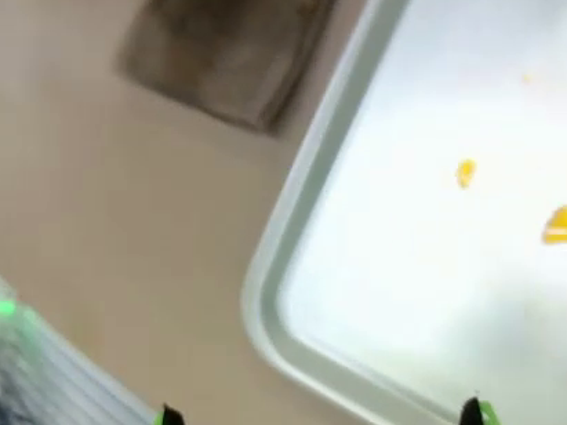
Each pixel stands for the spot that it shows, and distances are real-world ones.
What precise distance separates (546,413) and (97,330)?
0.383 meters

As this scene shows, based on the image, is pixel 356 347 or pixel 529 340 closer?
pixel 529 340

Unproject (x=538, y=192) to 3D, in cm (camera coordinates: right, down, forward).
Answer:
(16.0, -1.6, 29.1)

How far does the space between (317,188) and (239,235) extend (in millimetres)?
77

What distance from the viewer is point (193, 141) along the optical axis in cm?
39.7

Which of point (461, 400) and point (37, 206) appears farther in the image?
point (37, 206)

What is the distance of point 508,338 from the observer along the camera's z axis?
0.963ft

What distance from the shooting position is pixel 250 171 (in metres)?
0.375

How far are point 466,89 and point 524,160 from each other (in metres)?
0.060

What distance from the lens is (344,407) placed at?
33.9 cm

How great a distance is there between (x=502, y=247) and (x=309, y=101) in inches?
6.57

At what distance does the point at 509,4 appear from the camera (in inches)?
11.79

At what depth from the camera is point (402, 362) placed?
1.054ft

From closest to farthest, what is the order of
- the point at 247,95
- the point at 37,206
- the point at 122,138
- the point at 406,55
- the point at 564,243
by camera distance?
1. the point at 564,243
2. the point at 406,55
3. the point at 247,95
4. the point at 122,138
5. the point at 37,206

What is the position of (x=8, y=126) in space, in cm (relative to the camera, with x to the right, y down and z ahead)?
(-30.4, -10.2, 50.0)

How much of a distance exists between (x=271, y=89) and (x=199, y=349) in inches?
8.24

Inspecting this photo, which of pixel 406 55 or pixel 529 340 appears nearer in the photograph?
pixel 529 340

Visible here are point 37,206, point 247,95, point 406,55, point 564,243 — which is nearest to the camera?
point 564,243

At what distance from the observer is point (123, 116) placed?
1.404 feet

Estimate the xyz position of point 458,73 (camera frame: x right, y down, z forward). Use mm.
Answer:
(114, -94, 313)

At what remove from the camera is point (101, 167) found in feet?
1.434

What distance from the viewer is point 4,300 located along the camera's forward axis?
706 millimetres

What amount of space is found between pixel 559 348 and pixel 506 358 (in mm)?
36
